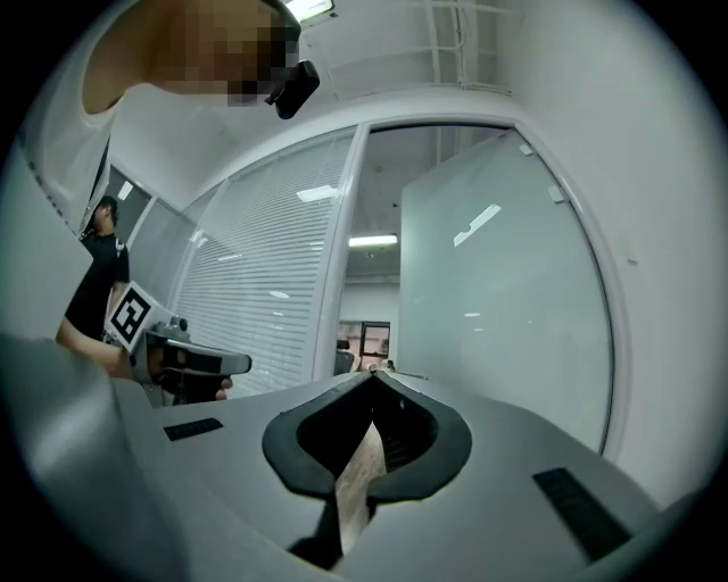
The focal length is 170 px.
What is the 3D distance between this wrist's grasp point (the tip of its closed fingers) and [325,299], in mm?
369

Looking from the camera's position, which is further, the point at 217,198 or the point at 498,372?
the point at 217,198

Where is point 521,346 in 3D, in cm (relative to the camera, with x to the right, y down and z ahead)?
(41.9, 15.7, 36.0)

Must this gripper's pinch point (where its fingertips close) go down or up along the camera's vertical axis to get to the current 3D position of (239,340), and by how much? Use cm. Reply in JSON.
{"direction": "down", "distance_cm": 13.0}

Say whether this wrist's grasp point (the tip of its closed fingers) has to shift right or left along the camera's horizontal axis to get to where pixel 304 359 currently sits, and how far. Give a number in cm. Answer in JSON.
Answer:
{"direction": "left", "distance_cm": 15.9}

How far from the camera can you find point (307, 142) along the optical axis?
862mm

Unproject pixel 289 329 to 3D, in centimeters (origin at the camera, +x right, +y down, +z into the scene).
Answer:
(-22.7, 11.9, 47.1)

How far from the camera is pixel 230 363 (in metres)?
0.163

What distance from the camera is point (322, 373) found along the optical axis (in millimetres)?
400

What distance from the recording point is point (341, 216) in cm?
54.6

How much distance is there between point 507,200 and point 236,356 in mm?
864

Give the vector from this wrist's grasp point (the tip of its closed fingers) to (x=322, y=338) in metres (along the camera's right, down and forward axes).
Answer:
(-0.108, 0.075, 0.320)

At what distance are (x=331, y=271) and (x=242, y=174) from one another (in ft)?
4.319

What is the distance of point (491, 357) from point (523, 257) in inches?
12.86

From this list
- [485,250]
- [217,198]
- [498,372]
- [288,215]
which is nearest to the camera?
[498,372]

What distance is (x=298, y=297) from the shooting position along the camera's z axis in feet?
1.629

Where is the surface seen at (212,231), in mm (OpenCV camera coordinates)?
(-995, -369, 852)

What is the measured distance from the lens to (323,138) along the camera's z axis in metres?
0.832

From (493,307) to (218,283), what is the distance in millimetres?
1068

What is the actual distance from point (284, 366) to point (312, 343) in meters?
0.117

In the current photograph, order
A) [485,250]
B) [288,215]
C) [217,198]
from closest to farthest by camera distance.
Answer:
[485,250]
[288,215]
[217,198]

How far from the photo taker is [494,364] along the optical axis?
37.6cm

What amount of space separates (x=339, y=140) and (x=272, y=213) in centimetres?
56.5

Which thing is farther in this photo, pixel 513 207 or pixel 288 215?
pixel 288 215

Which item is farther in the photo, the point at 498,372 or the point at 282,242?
the point at 282,242

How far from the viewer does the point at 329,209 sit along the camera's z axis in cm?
58.5

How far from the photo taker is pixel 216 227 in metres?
0.844
